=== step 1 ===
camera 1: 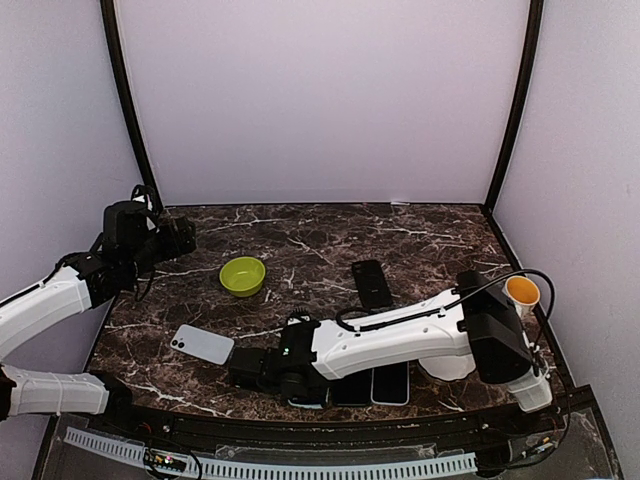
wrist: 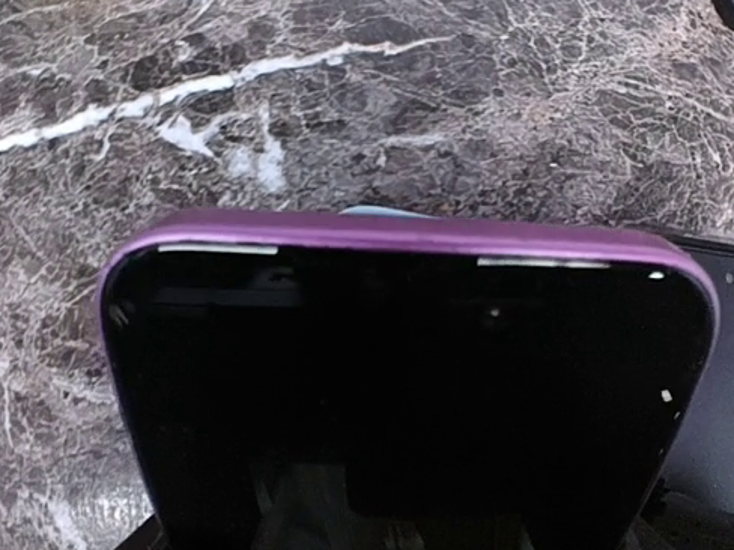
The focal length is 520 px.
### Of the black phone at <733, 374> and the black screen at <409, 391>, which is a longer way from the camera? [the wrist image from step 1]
black phone

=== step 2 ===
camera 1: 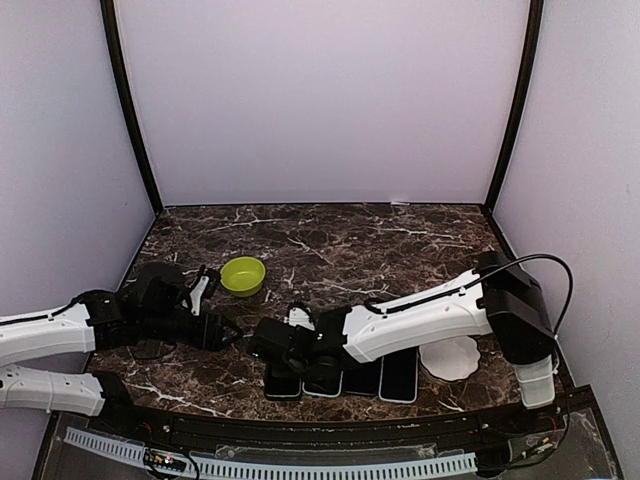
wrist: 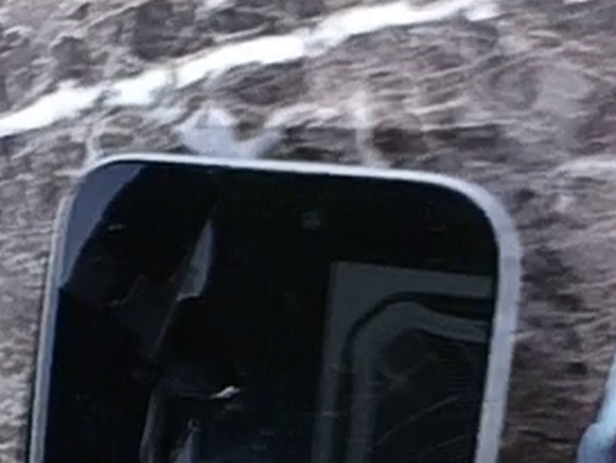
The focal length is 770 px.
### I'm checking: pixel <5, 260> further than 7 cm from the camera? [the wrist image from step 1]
yes

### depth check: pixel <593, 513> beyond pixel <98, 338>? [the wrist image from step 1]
no

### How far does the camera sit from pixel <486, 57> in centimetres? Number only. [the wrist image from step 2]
12.6

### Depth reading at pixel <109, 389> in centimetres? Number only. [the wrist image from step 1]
13.1

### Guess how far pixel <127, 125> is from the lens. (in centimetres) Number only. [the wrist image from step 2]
14.1

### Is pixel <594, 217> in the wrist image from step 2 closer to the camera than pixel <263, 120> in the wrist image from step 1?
yes

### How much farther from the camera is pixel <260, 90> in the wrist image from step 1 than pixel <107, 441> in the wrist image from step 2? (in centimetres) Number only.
3.2

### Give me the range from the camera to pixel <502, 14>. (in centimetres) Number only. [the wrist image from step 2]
12.7

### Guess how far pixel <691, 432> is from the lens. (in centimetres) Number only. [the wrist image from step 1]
12.1

